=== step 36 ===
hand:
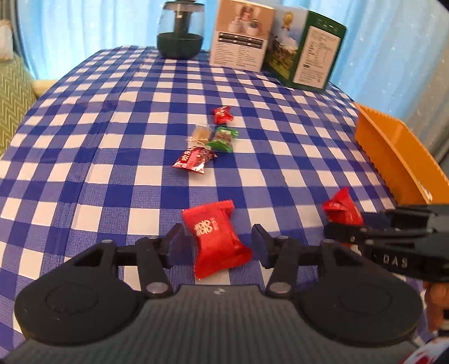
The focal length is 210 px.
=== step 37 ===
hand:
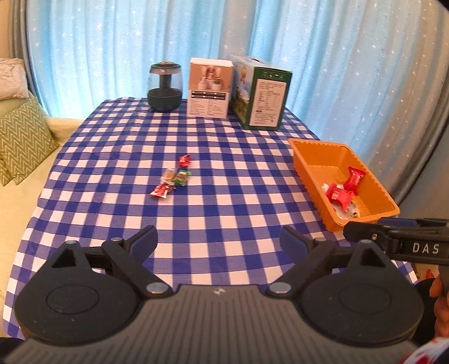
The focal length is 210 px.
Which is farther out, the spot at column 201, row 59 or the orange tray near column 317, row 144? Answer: the spot at column 201, row 59
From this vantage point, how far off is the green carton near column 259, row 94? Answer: 22.0 in
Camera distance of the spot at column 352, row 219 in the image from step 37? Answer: 12.2 in
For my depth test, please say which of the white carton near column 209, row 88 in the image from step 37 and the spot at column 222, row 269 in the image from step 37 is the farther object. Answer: the white carton near column 209, row 88 in the image from step 37
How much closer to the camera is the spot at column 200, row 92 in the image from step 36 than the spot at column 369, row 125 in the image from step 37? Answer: 21.3 in
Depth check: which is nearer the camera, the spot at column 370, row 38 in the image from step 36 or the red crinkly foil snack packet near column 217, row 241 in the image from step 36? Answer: the red crinkly foil snack packet near column 217, row 241 in the image from step 36
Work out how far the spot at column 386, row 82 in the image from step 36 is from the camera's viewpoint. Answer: 24.4 in
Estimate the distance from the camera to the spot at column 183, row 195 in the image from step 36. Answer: 7.9 in
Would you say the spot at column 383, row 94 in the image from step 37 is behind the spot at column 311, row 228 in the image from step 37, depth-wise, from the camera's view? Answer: yes
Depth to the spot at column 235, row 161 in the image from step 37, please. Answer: 19.6 in
